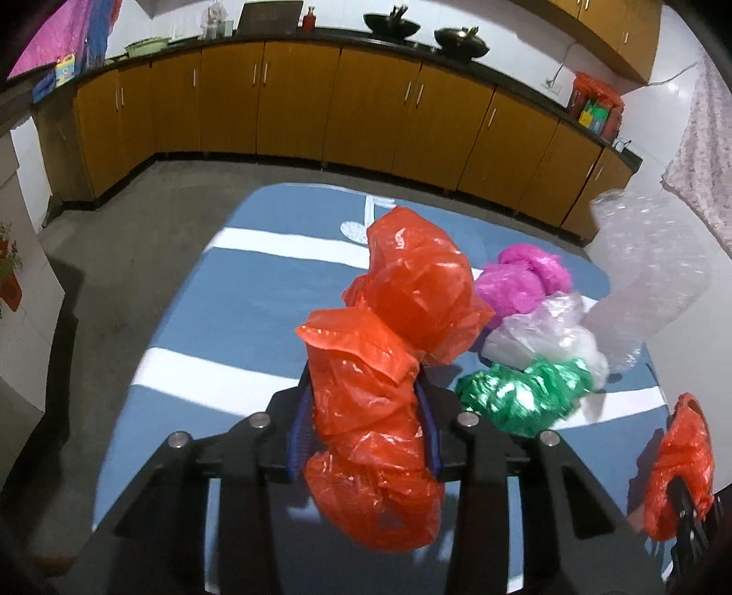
the spot at pixel x=164, y=139 z distance from camera ... 117.4 cm
estimated 3D distance, the spot at pixel x=246, y=396 to the spot at pixel x=225, y=400 ... 1.3 cm
estimated 3D distance, the spot at pixel x=478, y=120 to the spot at pixel x=357, y=391 ... 147.9 cm
